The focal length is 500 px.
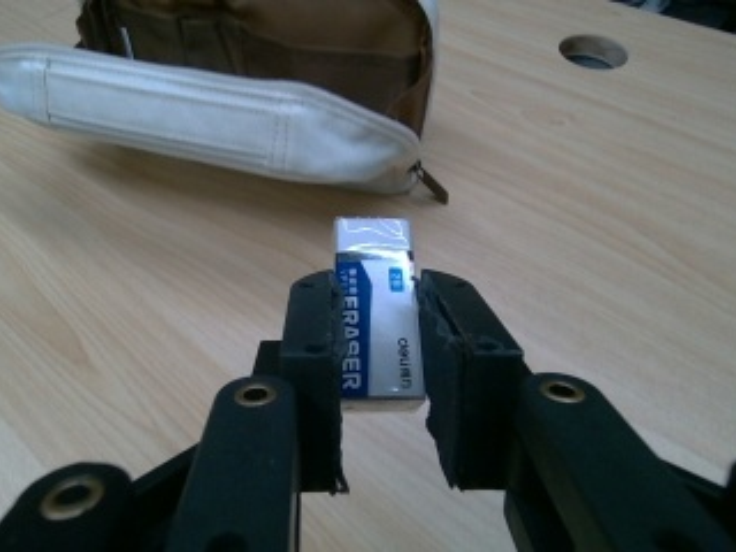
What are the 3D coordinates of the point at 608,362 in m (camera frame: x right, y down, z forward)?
(0.109, 0.039, 0.234)

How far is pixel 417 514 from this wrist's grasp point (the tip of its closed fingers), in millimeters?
118

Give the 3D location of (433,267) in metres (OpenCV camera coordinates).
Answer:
(0.033, -0.004, 0.262)

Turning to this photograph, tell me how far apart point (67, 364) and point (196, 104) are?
0.435ft

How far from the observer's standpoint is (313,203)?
287 millimetres

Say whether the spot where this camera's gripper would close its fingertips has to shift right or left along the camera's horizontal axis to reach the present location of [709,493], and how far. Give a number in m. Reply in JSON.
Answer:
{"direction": "right", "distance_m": 0.040}

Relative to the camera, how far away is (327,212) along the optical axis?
0.282 metres

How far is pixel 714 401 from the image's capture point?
8.83 inches

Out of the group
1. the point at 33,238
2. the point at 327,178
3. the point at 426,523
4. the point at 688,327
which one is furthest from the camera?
the point at 33,238

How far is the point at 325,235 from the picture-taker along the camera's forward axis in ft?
0.894

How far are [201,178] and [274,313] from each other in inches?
4.32

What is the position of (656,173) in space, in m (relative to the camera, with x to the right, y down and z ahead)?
(0.172, -0.061, 0.309)

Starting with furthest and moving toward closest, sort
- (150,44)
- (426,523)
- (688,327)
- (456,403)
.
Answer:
(150,44) → (688,327) → (426,523) → (456,403)

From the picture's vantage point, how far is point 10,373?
0.716 feet

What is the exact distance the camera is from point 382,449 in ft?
0.677

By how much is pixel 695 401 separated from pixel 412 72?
0.667 ft

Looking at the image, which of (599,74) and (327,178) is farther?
(599,74)

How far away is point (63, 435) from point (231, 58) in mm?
225

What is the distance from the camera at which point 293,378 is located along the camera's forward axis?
0.072 metres

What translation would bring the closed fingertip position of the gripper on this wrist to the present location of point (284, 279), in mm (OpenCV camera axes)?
(-44, -5, 142)

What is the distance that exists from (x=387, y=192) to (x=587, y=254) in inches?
4.40

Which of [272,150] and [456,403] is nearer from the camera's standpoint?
[456,403]

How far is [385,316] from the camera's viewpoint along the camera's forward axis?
0.097 m

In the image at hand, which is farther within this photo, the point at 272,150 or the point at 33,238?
the point at 33,238

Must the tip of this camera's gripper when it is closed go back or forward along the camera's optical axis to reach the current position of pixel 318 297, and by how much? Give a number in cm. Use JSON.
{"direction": "back", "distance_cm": 2.3}

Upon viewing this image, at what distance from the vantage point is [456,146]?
0.320 m

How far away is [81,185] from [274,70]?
0.136 m
